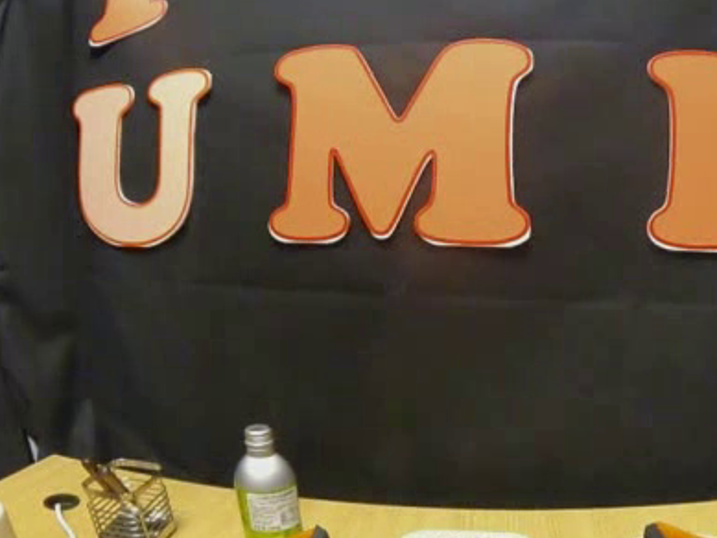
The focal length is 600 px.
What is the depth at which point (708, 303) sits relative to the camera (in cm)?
69.3

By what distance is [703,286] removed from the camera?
2.278ft

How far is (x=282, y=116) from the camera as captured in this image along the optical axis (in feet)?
2.820

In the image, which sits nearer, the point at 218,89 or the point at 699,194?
the point at 699,194

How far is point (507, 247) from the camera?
77.0 centimetres

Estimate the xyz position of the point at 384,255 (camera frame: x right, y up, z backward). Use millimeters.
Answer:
(34, 22, -825)

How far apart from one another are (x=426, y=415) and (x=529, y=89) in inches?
20.95

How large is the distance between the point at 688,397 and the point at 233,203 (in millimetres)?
727

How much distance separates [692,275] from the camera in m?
0.698

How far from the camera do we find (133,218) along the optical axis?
98.6cm

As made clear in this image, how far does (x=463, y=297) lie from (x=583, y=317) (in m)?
0.162

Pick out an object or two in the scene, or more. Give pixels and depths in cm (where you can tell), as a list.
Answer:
- wire basket (129, 509)
- metal-capped bottle (266, 491): 55.1 cm

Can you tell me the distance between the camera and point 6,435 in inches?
42.43

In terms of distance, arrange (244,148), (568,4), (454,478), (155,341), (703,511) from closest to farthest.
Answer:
(703,511) → (568,4) → (454,478) → (244,148) → (155,341)

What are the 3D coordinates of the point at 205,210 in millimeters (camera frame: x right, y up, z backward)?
(-241, 103, -921)

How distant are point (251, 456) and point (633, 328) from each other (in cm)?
50.7

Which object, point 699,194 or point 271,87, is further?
point 271,87

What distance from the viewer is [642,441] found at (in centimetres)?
72.6
